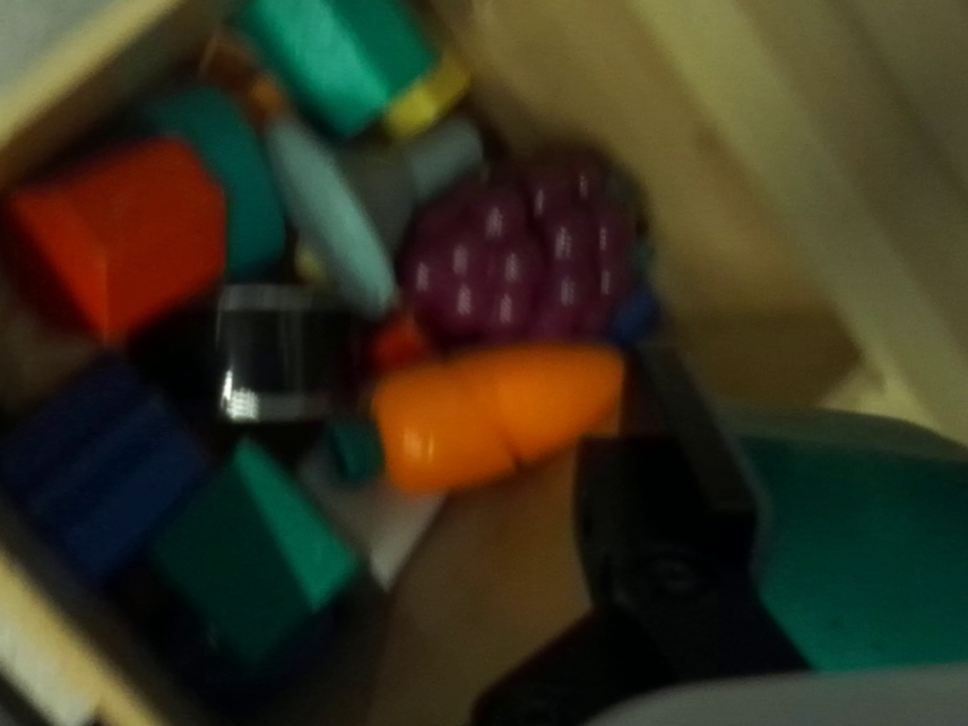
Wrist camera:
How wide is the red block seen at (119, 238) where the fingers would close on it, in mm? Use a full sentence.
In reality, the red block seen at (119, 238) is 53mm wide.
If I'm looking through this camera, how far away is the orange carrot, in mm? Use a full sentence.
The orange carrot has a depth from the camera of 317mm.
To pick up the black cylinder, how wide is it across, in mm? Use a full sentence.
The estimated width of the black cylinder is 41mm.
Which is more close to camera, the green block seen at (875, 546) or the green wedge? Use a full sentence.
Between the green block seen at (875, 546) and the green wedge, the one closer to the camera is the green block.
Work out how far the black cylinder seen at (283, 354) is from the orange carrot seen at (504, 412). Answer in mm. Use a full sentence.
The 3D distance between the black cylinder and the orange carrot comes to 60mm.
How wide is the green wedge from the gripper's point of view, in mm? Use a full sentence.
Edge to edge, the green wedge spans 42mm.
